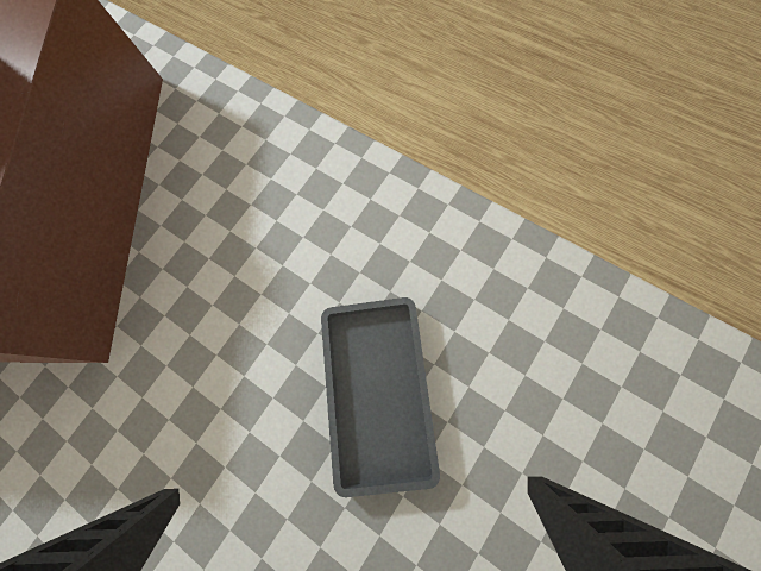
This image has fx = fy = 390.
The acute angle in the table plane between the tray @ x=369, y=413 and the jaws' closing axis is 85°.
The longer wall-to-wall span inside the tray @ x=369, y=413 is 3.3 inches.
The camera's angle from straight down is 16°.
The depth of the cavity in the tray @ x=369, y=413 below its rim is 0.3 inches.
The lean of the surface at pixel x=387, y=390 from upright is 90°.
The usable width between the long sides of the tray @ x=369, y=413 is 1.7 inches.
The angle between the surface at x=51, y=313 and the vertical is 0°.
